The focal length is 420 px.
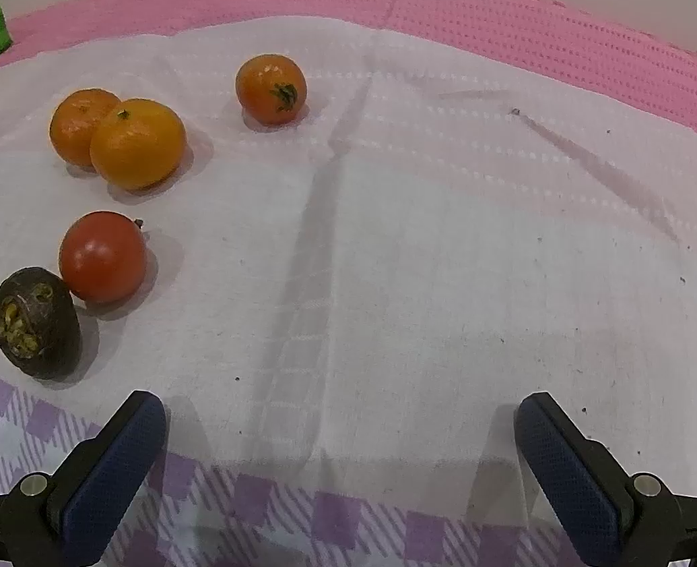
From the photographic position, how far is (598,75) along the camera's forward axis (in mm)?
222

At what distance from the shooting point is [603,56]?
239 millimetres

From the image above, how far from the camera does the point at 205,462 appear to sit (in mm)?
102

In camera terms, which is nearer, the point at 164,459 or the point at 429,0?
the point at 164,459

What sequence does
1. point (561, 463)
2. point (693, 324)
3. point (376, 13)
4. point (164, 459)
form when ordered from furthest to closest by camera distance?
point (376, 13) → point (693, 324) → point (164, 459) → point (561, 463)

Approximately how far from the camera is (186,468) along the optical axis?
10.1cm

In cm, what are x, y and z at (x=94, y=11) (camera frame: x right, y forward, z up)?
(-25.0, 28.6, 26.8)

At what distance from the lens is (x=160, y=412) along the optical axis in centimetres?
10.2

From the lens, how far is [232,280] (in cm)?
13.2

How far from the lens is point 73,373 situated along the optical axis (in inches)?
4.45

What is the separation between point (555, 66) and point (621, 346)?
199 millimetres

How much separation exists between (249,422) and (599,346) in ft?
0.372

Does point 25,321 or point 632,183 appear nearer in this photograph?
point 25,321

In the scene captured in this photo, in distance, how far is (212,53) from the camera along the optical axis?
0.211m

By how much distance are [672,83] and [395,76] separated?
0.829 ft

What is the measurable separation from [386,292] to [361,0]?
0.838ft

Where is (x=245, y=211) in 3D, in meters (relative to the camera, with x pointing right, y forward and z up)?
(-0.038, 0.147, 0.026)

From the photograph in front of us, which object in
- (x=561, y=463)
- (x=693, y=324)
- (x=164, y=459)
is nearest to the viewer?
(x=561, y=463)

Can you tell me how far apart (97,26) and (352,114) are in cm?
28.0

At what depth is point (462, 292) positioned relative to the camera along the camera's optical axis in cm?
12.8

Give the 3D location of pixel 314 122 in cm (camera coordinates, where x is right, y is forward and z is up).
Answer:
(-1.5, 17.4, 7.1)

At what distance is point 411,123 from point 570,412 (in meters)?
0.131

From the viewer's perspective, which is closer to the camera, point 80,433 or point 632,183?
point 80,433
